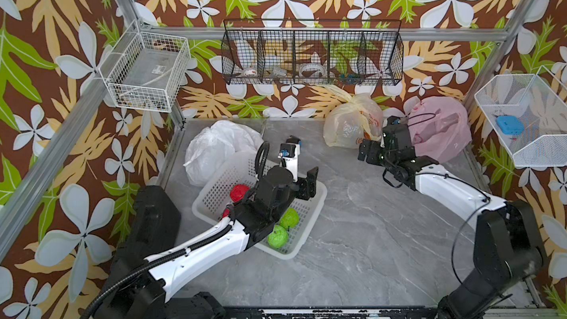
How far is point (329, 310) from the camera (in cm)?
78.6
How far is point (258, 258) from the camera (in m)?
0.88
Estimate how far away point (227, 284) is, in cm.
82.9
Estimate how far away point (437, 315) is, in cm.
68.6
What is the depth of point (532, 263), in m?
0.47
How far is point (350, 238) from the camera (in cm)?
90.3
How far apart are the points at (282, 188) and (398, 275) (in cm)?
49.4
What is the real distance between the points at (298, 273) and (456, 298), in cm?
41.1
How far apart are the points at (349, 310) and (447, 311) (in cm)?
24.6
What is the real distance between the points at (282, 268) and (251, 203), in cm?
32.0
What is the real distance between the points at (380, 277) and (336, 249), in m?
0.15
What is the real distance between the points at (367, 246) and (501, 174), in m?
0.54
